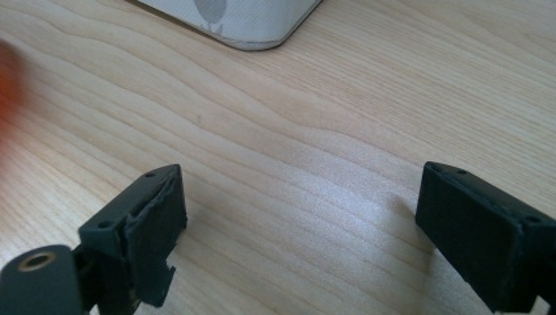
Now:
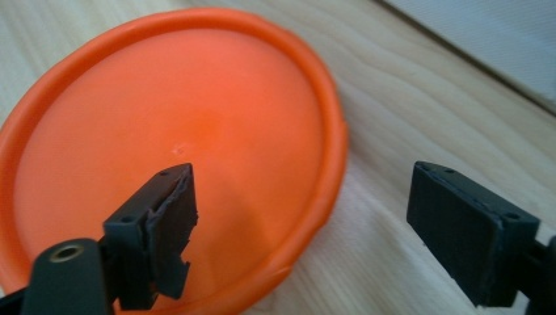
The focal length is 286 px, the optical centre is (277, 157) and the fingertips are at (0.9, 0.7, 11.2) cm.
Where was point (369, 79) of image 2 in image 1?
[66, 45]
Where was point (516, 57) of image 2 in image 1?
out of view
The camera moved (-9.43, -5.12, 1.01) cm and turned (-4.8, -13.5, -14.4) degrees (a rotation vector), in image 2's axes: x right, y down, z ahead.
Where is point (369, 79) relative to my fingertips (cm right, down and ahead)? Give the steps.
Match in image 1: (66, 45)
Lens distortion: small
Without the rotation = (66, 45) rotated by (4.8, 13.5, 14.4) degrees = (182, -6)
Shift in x = 182 - 369 = -187 px
Pixels from centre = 182 - 277 = -95 px
Depth = (focal length * move right - pixels from centre * move ahead) / shift = (286 * (-9.43) - (-95) * 1.01) / (-187) = (-2696.98 - (-95.95)) / (-187) = -2601.03 / (-187) = 13.9 cm
Right of the camera = (x - centre x) * depth / focal length = (369 - 277) * 13.9 / 286 = 4.5 cm
Down from the camera = (y - centre y) * depth / focal length = (79 - 157) * 13.9 / 286 = -3.8 cm
From the fingertips = (right, down, depth) - fingertips = (4.5, -3.8, 13.9) - (0.9, 0.7, 11.2) = (3.6, -4.5, 2.7) cm
Between the fingers? no
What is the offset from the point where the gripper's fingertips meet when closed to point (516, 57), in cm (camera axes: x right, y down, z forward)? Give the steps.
Match in image 1: out of view, so can't triangulate
Depth: about 12.1 cm
Right of the camera = (x - centre x) * depth / focal length = (516 - 277) * 12.1 / 286 = 10.1 cm
Down from the camera = (y - centre y) * depth / focal length = (57 - 157) * 12.1 / 286 = -4.2 cm
From the fingertips = (right, down, depth) - fingertips = (10.1, -4.2, 12.1) - (0.9, 0.7, 11.2) = (9.2, -4.9, 0.9) cm
Between the fingers? no
